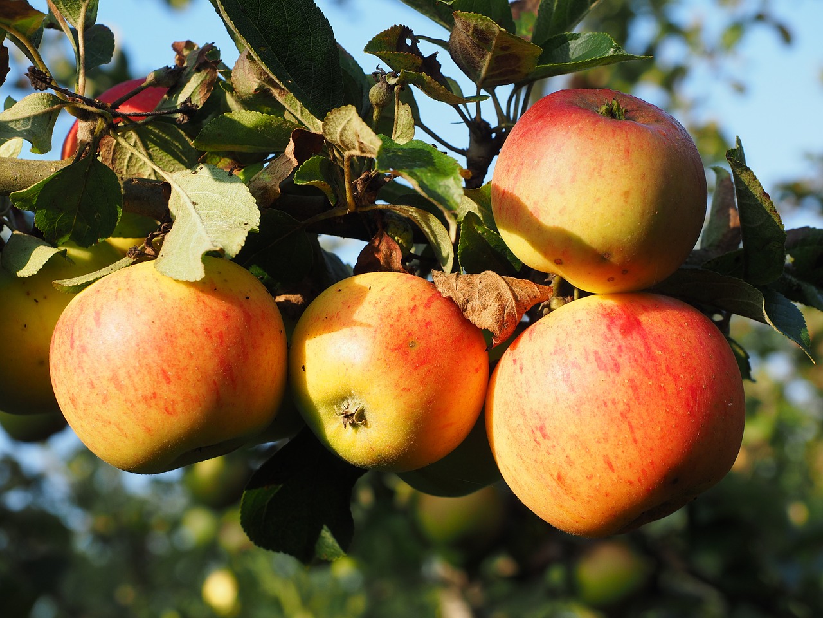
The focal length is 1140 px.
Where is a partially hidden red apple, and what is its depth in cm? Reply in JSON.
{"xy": [616, 411], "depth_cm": 32.2}
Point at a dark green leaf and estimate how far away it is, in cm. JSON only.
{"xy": [737, 300], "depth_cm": 35.4}
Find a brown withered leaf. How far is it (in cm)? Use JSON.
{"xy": [492, 299], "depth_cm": 33.9}
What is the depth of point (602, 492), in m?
0.33
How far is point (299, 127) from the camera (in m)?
0.36
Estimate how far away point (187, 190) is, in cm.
34.6
